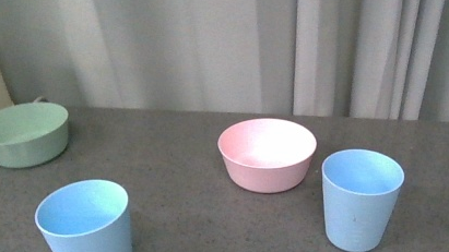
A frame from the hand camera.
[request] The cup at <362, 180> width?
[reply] Just about 0.067 m.
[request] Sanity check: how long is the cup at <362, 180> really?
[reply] close to 0.103 m
